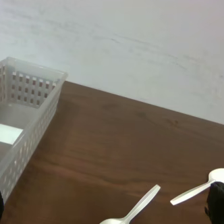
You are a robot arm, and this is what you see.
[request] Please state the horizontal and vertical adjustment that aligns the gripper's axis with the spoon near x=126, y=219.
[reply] Translate 3.3 cm to the right and 16.8 cm down.
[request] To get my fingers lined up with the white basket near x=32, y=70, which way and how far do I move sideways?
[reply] I'd say 13.3 cm to the left.
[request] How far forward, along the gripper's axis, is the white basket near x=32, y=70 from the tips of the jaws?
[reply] 34.7 cm ahead.
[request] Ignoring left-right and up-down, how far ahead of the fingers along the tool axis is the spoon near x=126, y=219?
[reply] 13.7 cm or so.
